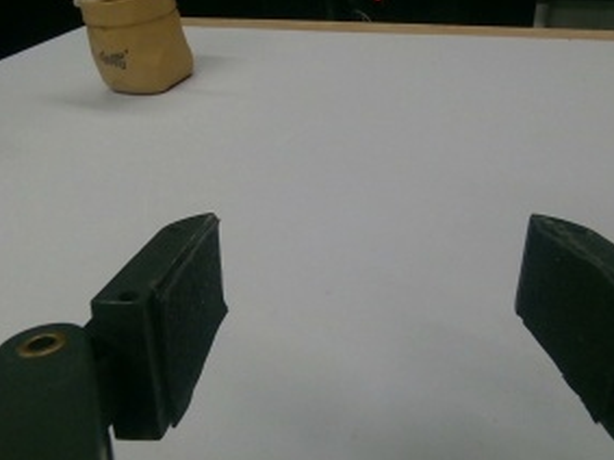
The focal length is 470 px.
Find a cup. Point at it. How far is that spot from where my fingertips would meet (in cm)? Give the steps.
Where the fingertips would meet: at (370, 270), depth ~ 11.2 cm
Cup: at (137, 37), depth ~ 37.6 cm
Ahead = object depth - fingertip depth = 37.6 - 11.2 = 26.4 cm
Right of the fingertips ~ -16.5 cm
Down from the fingertips ~ -16.7 cm
Total distance = sqrt(ahead**2 + right**2 + down**2) = sqrt(26.4**2 + (-16.5)**2 + (-16.7)**2) = 35.3 cm
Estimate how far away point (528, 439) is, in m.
0.143
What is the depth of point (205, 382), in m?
0.173
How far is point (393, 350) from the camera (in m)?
0.174
